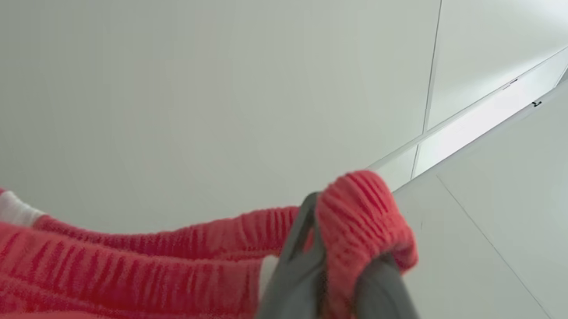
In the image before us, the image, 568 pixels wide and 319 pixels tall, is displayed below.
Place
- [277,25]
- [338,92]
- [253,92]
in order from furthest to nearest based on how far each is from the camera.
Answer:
[338,92] > [253,92] > [277,25]

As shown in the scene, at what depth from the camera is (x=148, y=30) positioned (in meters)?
0.60

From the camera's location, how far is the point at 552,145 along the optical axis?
111.2 cm

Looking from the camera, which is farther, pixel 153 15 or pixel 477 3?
pixel 477 3

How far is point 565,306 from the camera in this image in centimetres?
90.8

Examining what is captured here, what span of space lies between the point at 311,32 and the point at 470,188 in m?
0.73

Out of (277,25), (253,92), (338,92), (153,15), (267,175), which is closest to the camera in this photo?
(153,15)

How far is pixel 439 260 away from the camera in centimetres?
104.8

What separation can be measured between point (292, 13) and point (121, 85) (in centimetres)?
30.4

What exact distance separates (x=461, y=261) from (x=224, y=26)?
2.887 feet

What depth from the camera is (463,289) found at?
99.7cm

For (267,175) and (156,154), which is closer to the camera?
(156,154)

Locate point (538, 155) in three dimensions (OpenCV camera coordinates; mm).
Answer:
(808, -14, 1111)

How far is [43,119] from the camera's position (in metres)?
0.63

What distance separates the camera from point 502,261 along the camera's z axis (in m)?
1.00

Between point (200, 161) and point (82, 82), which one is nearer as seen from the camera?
point (82, 82)

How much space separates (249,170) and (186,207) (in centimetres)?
17.1

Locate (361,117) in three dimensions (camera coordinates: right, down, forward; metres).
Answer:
(0.202, -0.109, 0.981)

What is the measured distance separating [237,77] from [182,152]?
0.20 metres

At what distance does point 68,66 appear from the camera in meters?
0.59

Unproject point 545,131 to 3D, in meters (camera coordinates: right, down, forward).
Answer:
(0.851, -0.097, 1.137)

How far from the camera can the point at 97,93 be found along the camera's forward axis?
0.64m

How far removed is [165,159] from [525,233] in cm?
98.7
